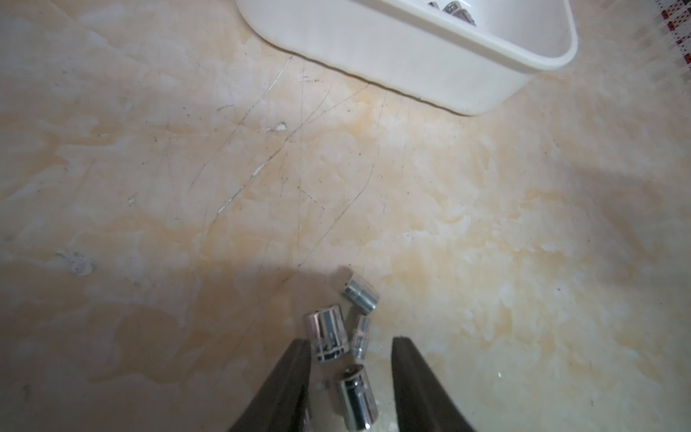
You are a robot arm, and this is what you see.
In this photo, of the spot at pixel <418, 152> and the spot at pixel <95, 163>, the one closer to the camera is the spot at pixel <95, 163>.
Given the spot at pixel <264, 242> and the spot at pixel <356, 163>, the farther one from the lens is the spot at pixel <356, 163>.
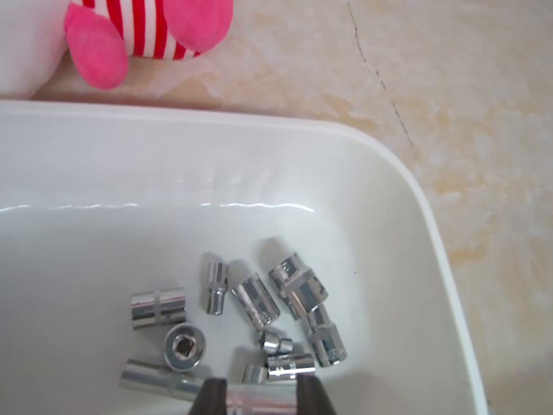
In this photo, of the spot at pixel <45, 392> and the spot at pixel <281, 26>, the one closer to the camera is the spot at pixel <45, 392>.
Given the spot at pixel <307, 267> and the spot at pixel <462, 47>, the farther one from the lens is the spot at pixel <462, 47>.
